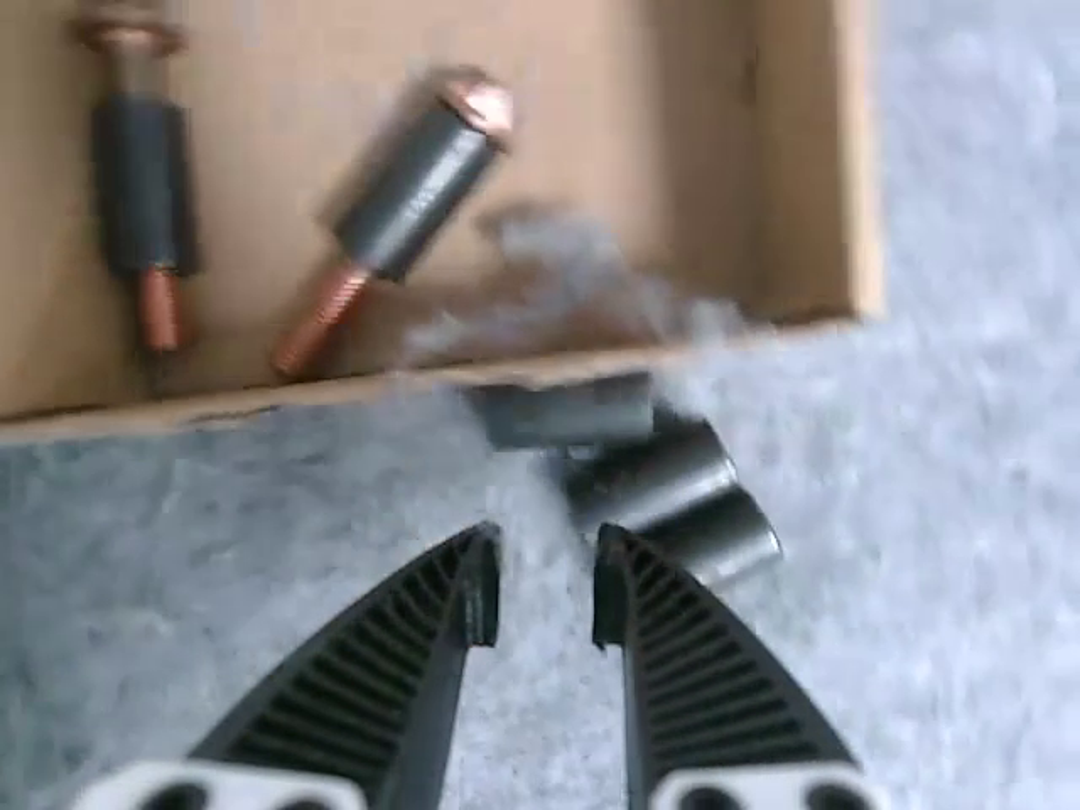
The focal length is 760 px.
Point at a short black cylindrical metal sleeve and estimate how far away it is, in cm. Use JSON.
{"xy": [441, 159], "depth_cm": 16.5}
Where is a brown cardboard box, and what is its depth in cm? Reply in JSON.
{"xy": [699, 125], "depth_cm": 17.5}
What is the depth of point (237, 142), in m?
0.18
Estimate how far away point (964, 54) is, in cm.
17.1
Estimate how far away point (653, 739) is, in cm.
8.3
